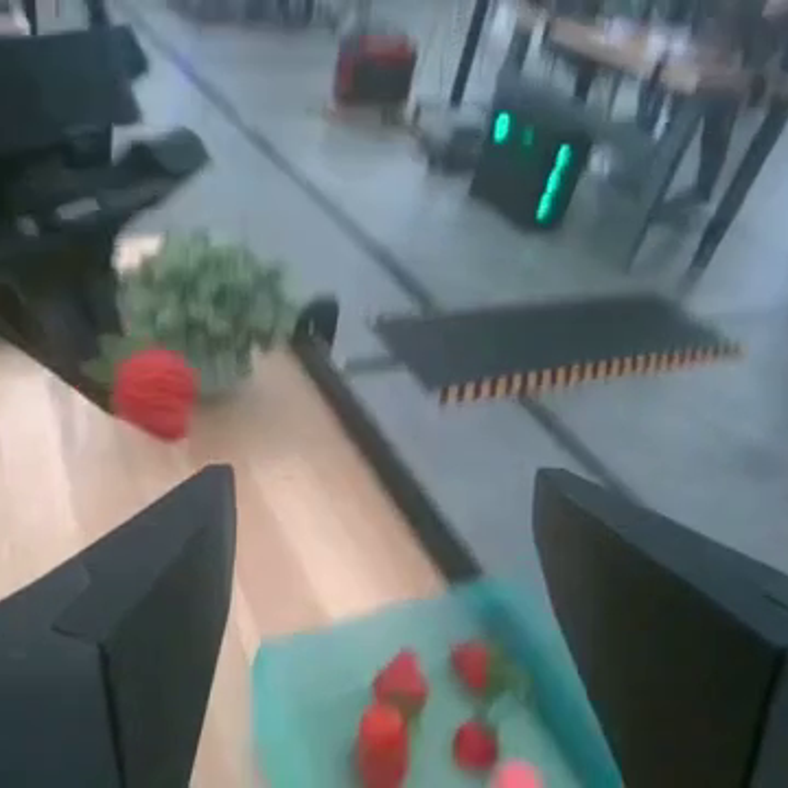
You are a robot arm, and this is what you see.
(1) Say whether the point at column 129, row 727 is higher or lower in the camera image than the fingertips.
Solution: In the camera image, the point at column 129, row 727 appears lower than the fingertips.
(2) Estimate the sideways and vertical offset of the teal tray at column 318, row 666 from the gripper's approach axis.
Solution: Go 0.1 in to the left and 9.3 in down.
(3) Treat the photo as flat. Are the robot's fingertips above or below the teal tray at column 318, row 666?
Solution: The robot's fingertips appear above the teal tray at column 318, row 666 in the photo.
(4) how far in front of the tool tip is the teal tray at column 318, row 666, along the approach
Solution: Estimated 9.1 in.
